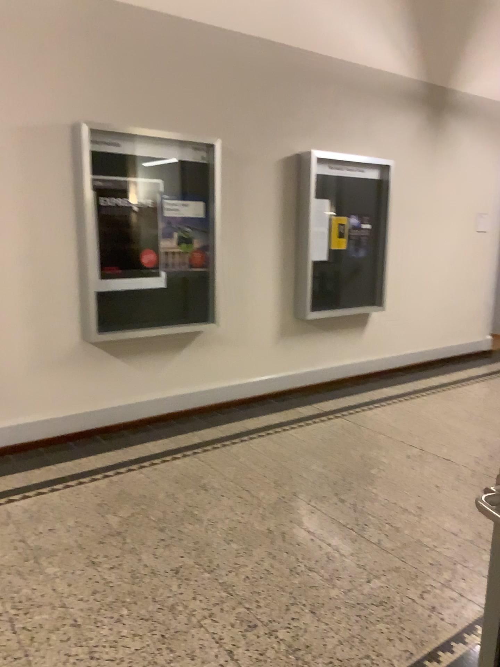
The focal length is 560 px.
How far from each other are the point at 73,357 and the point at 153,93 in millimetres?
2004

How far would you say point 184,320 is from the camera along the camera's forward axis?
440 centimetres

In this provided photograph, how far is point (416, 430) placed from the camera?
429cm

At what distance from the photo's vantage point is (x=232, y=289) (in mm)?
4723

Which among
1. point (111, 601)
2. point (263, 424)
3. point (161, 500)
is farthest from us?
point (263, 424)

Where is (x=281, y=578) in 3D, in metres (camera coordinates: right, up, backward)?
(0.14, -1.12, -2.46)

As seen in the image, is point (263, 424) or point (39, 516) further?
point (263, 424)

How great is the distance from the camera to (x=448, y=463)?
12.1 feet

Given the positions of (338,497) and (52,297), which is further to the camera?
(52,297)

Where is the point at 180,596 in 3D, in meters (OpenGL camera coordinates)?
(-0.29, -1.13, -2.32)

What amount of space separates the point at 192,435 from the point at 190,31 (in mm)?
3025

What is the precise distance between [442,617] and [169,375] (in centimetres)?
278

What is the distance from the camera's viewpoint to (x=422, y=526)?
2.89m

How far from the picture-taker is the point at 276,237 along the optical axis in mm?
4953

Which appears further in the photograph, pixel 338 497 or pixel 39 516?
pixel 338 497

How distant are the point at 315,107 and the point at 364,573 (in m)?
3.93

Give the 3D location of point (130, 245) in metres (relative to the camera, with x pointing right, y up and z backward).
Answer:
(-0.87, 0.59, -4.05)

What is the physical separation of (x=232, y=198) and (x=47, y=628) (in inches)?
134

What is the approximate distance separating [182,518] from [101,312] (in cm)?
169

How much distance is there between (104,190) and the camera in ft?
12.7

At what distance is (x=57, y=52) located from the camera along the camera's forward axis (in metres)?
3.62

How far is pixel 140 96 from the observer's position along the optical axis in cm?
400

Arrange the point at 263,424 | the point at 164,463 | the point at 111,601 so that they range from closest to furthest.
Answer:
the point at 111,601
the point at 164,463
the point at 263,424
